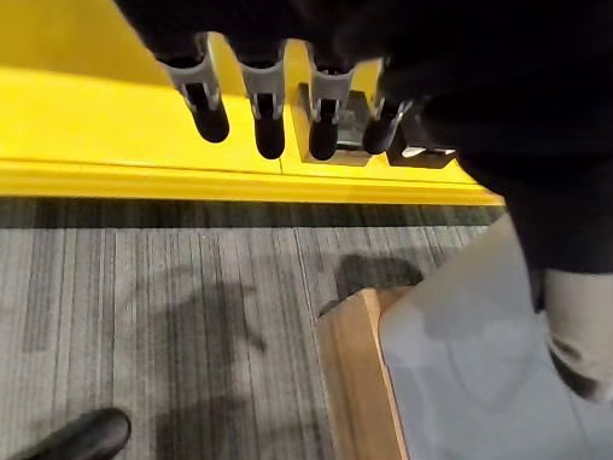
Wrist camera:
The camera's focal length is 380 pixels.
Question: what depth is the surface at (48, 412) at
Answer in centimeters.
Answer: 47.8 centimeters

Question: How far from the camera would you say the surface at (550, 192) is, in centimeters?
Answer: 6.1 centimeters

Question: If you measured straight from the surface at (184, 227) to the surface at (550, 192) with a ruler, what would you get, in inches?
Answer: 24.5 inches

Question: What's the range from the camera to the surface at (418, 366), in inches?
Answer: 15.8 inches

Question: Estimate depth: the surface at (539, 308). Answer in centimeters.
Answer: 8.9 centimeters

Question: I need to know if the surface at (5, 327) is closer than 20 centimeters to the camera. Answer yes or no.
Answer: No

